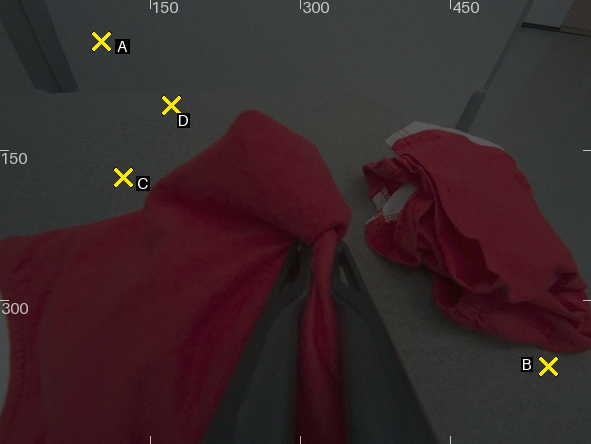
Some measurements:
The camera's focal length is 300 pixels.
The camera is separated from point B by 18.8 cm.
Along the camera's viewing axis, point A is 55.3 cm out.
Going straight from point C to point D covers 12.8 cm.
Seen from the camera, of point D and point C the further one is point D.
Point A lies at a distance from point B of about 76.7 cm.
